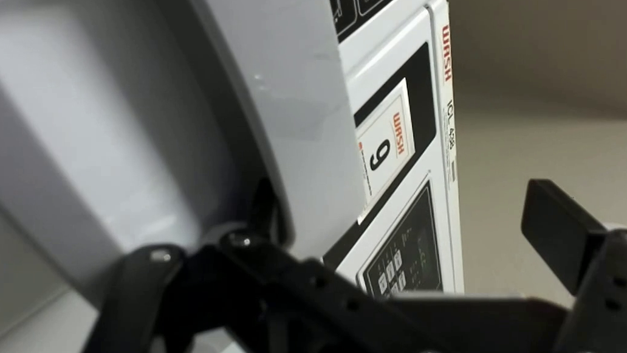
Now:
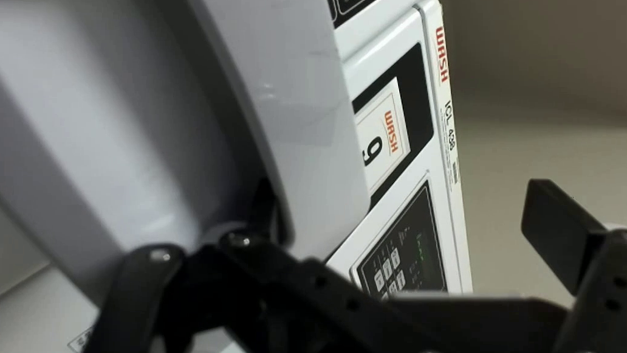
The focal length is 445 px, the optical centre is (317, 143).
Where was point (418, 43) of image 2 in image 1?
[426, 42]
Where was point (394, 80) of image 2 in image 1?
[402, 81]
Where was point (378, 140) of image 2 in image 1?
[386, 143]
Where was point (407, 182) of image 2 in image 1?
[410, 184]
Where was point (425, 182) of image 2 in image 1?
[427, 182]
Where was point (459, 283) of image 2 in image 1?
[452, 283]
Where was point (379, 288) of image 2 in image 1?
[382, 290]
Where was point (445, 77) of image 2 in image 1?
[448, 76]
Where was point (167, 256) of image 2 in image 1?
on the gripper
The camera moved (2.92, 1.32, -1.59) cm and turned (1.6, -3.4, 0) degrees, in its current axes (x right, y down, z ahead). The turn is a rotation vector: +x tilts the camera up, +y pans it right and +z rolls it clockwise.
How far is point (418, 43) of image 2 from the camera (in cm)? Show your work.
Same point in image 1: (426, 42)
Lens distortion: small
Without the rotation = (426, 42) rotated by (-1.6, 3.4, 0) degrees = (454, 53)
Disparity in x = 454 - 418 = 36 px
Pixels from centre = 454 - 317 = 137 px
Depth = (focal length * move right - pixels from centre * move ahead) / disparity = (445 * 2.92 - 137 * (-1.59)) / 36 = (1299.4 - (-217.83)) / 36 = 1517.23 / 36 = 42.1 cm
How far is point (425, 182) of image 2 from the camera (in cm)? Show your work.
Same point in image 1: (427, 182)
Lens distortion: small
Without the rotation = (427, 182) rotated by (-1.6, 3.4, 0) degrees = (456, 195)
Disparity in x = 456 - 425 = 31 px
Pixels from centre = 456 - 317 = 139 px
Depth = (focal length * move right - pixels from centre * move ahead) / disparity = (445 * 2.92 - 139 * (-1.59)) / 31 = (1299.4 - (-221.01)) / 31 = 1520.41 / 31 = 49.0 cm
